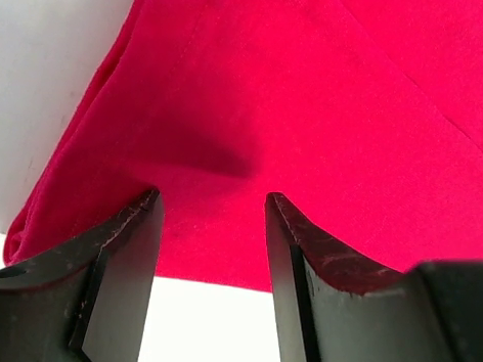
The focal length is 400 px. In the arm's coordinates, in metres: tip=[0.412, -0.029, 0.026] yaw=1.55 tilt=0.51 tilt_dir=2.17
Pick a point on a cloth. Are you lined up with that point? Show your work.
Cloth: at (352, 59)
Going straight down, the gripper lands at: (204, 189)
Offset right in the image ≈ 0.061 m
Offset up in the image ≈ 0.043 m
Image right, in the arm's axes = (cos(yaw), sin(yaw)) = (cos(1.55), sin(1.55)) = (0.021, 1.000)
Image up, in the arm's axes = (-sin(yaw), cos(yaw)) = (-1.000, 0.021)
Move = offset right * image right + offset up * image up = 0.061 * (0.021, 1.000) + 0.043 * (-1.000, 0.021) = (-0.042, 0.062) m
Target = tip + move = (0.412, -0.029) + (-0.042, 0.062) = (0.370, 0.033) m
Length of the move = sqrt((-0.042)^2 + 0.062^2) = 0.075 m
Lined up (within 0.02 m)? 0.075 >= 0.02, so no
